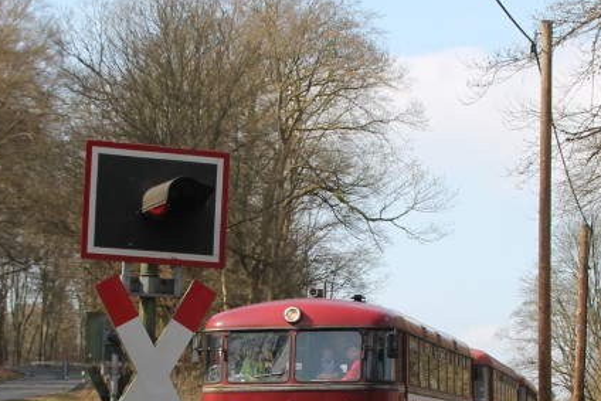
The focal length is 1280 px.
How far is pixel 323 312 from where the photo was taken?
1957cm

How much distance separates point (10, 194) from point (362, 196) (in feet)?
39.6

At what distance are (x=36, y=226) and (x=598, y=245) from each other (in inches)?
1272

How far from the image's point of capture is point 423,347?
2140 centimetres

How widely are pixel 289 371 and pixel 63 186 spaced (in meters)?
18.9

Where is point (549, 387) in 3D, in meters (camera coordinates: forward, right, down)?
(18.84, 3.69, 2.78)

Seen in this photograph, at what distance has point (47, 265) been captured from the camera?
165 ft

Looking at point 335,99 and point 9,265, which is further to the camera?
point 9,265

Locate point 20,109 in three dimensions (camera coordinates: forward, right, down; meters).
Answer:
(47.55, -10.36, -3.34)

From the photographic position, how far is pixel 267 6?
128 ft

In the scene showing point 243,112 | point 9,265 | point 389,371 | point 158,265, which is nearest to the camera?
point 158,265

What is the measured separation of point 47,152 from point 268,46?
7.30 m

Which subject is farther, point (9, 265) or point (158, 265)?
point (9, 265)

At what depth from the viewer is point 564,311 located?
5705 cm

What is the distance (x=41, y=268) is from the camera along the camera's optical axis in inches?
2232

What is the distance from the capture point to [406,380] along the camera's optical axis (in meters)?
19.9

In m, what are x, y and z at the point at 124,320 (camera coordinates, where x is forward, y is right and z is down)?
(7.18, -1.00, 0.68)

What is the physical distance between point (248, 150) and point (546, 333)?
21143mm

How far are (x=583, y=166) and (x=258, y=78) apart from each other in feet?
86.6

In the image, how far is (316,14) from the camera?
3872cm

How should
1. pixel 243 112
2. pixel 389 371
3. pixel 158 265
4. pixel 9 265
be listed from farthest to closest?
pixel 9 265 > pixel 243 112 > pixel 389 371 > pixel 158 265

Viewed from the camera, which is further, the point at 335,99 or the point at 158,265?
the point at 335,99

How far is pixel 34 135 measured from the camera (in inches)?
1746
